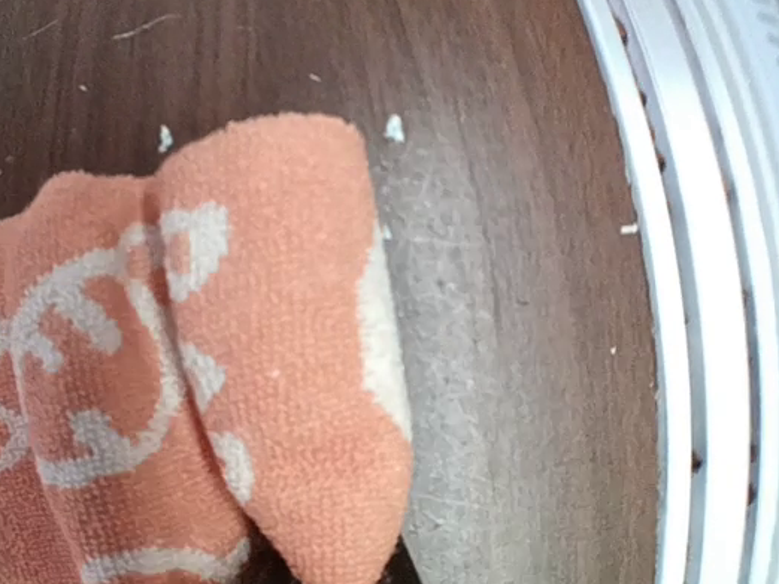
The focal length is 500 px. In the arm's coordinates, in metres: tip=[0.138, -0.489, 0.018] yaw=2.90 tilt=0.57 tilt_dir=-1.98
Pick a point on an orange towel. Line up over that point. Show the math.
Orange towel: at (133, 371)
Going straight down, the gripper lands at: (338, 549)
Gap right in the picture ~ -0.036 m
Gap up in the picture ~ 0.037 m
Picture right, in the arm's axes = (cos(yaw), sin(yaw)) = (cos(2.90), sin(2.90)) = (-0.971, 0.239)
Picture up, in the arm's axes = (-sin(yaw), cos(yaw)) = (-0.239, -0.971)
Move = gap right * picture right + gap up * picture up = -0.036 * (-0.971, 0.239) + 0.037 * (-0.239, -0.971) = (0.026, -0.045) m
Target = tip + move = (0.138, -0.489) + (0.026, -0.045) = (0.164, -0.534) m
Distance to move = sqrt(0.026**2 + (-0.045)**2) = 0.052 m
Lined up before the move (within 0.02 m)? 0.052 >= 0.02, so no
